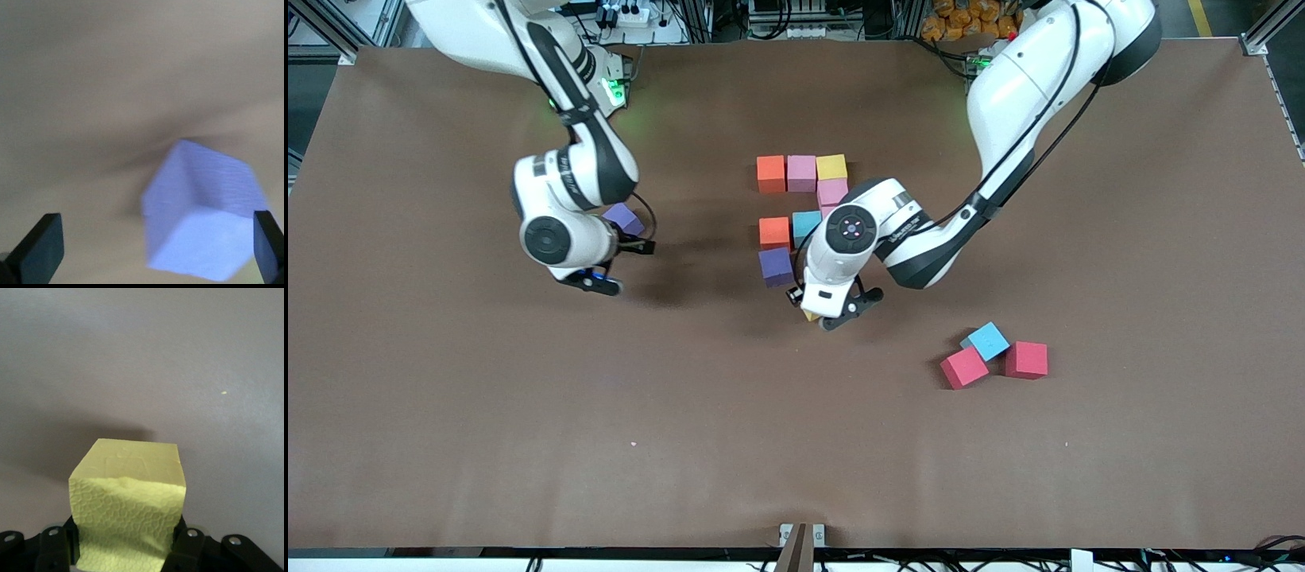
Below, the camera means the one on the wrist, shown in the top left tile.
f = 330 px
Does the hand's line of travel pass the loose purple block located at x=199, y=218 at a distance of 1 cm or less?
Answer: No.
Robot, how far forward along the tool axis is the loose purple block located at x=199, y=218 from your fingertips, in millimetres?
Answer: 14 mm.
